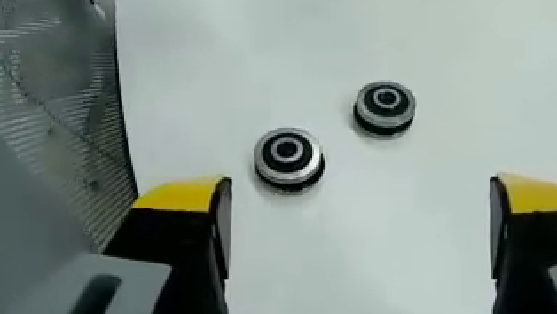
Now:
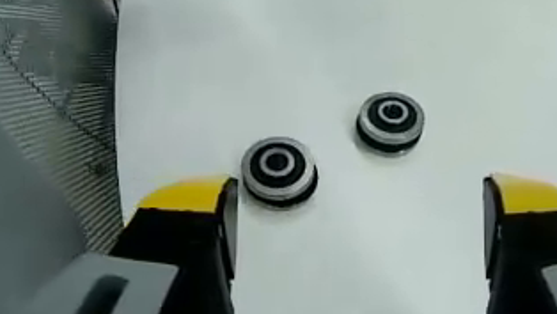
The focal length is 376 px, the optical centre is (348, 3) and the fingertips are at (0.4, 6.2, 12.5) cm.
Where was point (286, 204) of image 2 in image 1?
[295, 188]
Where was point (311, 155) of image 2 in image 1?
[317, 142]
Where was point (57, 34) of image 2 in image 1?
[55, 47]
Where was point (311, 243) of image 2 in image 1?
[314, 230]
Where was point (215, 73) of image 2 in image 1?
[213, 74]
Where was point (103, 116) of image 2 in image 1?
[100, 124]
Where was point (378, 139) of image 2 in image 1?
[375, 123]
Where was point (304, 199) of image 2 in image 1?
[312, 183]
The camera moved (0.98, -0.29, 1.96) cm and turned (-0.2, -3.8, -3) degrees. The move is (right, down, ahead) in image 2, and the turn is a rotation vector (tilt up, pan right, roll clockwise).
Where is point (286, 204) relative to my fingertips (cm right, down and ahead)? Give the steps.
Match in image 1: (295, 188)
Lens distortion: large, but it mostly cancels out here
With the camera's turn undone = (295, 188) rotated by (0.2, 3.8, 3) degrees = (311, 183)
Disparity in x = 311 - 286 = 25 px
Pixels from centre = 311 - 348 = -37 px
Depth = (focal length * move right - pixels from centre * move ahead) / disparity = (376 * 0.98 - (-37) * 1.96) / 25 = (368.48 - (-72.52)) / 25 = 441 / 25 = 17.6 cm
Right of the camera: about -3.3 cm
Down from the camera: about 10.6 cm
Offset = (right, down, depth) - fingertips = (-3.3, 10.6, 17.6) - (0.4, 6.2, 12.5) = (-3.7, 4.4, 5.1) cm
Between the fingers? no
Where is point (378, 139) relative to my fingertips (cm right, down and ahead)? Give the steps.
Match in image 1: (375, 123)
Lens distortion: too large to triangulate
Depth: about 21.6 cm
Right of the camera: about 1.8 cm
Down from the camera: about 8.2 cm
Offset = (right, down, depth) - fingertips = (1.8, 8.2, 21.6) - (0.4, 6.2, 12.5) = (1.4, 2.0, 9.1) cm
Between the fingers? no
